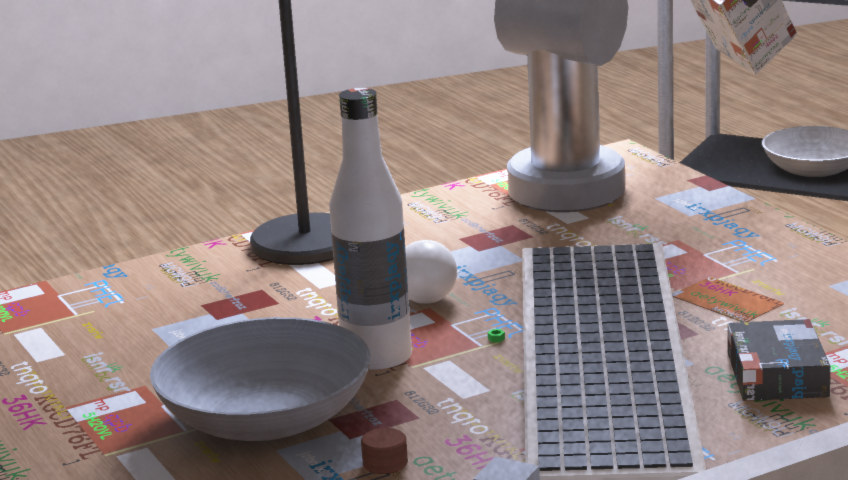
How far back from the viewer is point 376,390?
5.025 ft

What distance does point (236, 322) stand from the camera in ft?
5.108

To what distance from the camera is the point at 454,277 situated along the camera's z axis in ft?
5.479

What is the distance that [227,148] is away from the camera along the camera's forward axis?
4431 mm

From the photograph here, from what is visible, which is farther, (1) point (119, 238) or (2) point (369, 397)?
(1) point (119, 238)

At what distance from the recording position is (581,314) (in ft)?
5.276

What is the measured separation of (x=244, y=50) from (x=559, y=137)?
9.514 ft

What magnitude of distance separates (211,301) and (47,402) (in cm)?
22.1

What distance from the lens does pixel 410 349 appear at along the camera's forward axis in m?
1.586

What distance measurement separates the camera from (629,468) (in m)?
1.361

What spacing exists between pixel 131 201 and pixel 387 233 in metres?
2.681

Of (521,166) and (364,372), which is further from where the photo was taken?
(521,166)

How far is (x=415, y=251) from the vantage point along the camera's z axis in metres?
1.661

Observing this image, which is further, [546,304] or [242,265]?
[242,265]

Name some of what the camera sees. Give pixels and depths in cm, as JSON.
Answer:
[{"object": "ball", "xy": [429, 271], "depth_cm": 165.3}, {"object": "keyboard", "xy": [605, 366], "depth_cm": 151.7}]

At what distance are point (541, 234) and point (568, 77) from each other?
0.516 ft

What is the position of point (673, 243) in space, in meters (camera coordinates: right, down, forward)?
(0.236, 0.003, 1.783)

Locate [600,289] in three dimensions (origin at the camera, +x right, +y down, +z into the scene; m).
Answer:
(0.155, 0.043, 1.652)
